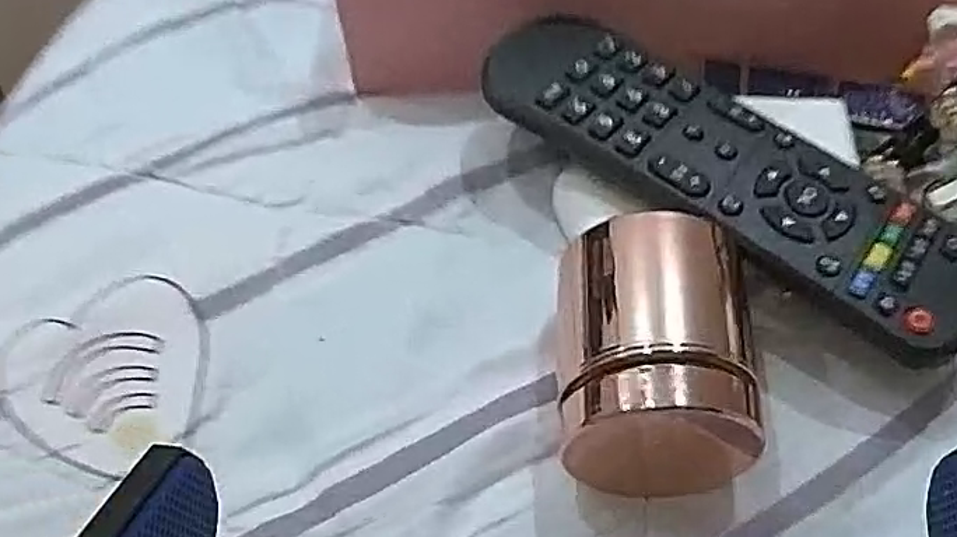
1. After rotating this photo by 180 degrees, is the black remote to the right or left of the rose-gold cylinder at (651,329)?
left
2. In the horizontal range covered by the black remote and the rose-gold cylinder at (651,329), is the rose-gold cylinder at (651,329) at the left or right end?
left
